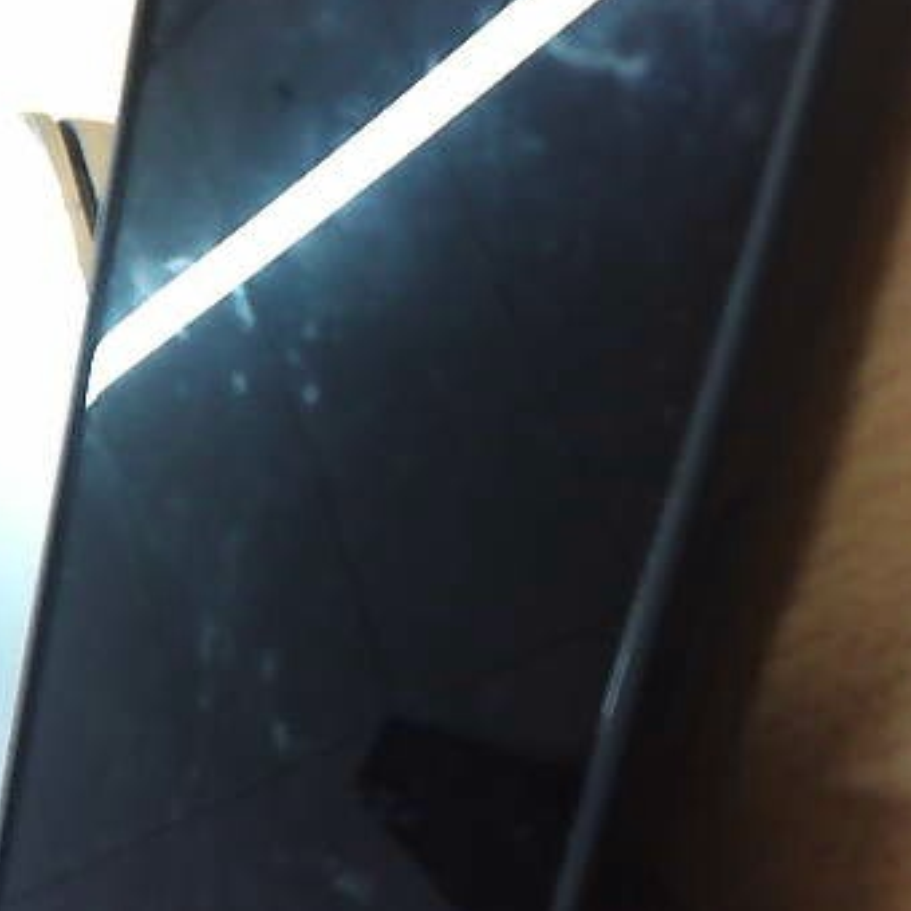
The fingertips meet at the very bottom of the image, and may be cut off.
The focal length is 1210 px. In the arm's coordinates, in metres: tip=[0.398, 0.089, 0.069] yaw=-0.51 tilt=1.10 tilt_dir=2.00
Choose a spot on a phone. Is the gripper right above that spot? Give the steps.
Phone: pixel (513, 57)
Where the gripper would land: (359, 858)
Gap right in the image ~ 0.014 m
Gap up in the image ~ 0.063 m
Image right, in the arm's axes = (cos(yaw), sin(yaw)) = (cos(-0.51), sin(-0.51)) = (0.873, -0.488)
Image up, in the arm's axes = (-sin(yaw), cos(yaw)) = (0.488, 0.873)
Move = gap right * image right + gap up * image up = 0.014 * (0.873, -0.488) + 0.063 * (0.488, 0.873) = (0.043, 0.048) m
Goal = tip + move = (0.398, 0.089) + (0.043, 0.048) = (0.441, 0.137) m
Length of the move = sqrt(0.043**2 + 0.048**2) = 0.064 m
Lined up (within 0.02 m)? 0.064 >= 0.02, so no
